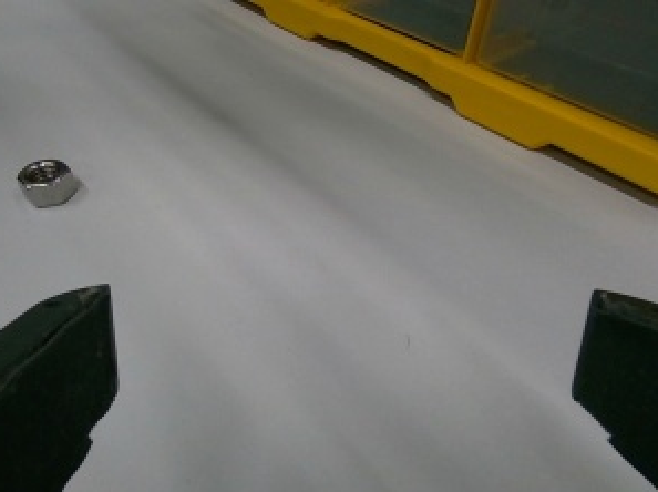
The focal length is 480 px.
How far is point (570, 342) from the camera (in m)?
0.169
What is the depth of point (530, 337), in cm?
17.1
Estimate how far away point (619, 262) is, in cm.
19.8
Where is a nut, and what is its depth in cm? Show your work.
Position in the image: (47, 180)
Opposite edges: (24, 194), (70, 171)
Size in the image = sqrt((70 - 24)^2 + (194 - 171)^2) = 51 px
True size ≈ 2.2 cm
Distance = focal length * true size / size in the image = 480 * 2.2 / 51 = 20.7 cm
